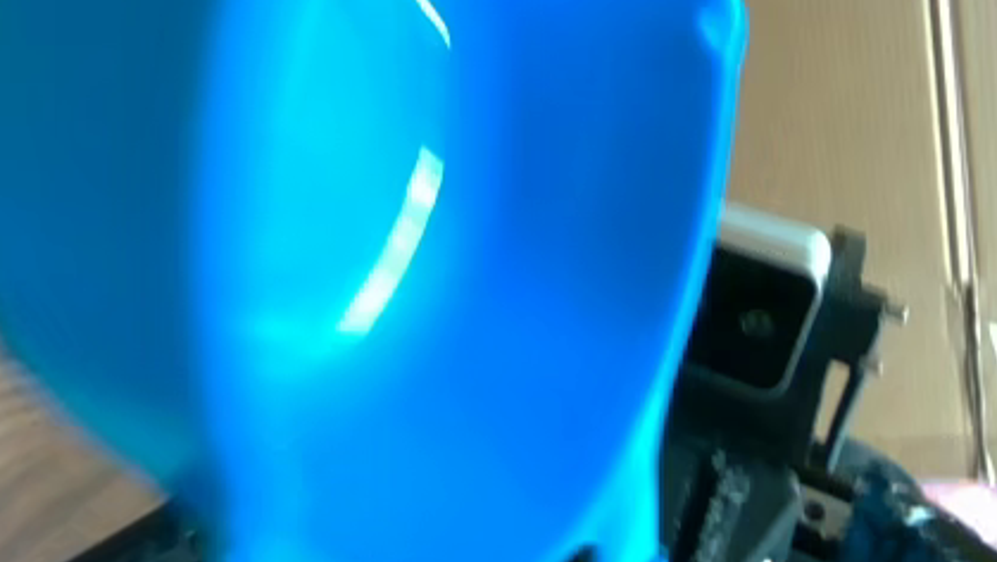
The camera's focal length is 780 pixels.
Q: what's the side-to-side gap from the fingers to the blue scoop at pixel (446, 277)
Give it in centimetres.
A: 1.7cm to the left.
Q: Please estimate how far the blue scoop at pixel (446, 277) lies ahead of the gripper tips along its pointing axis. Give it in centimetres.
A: 3.7cm.
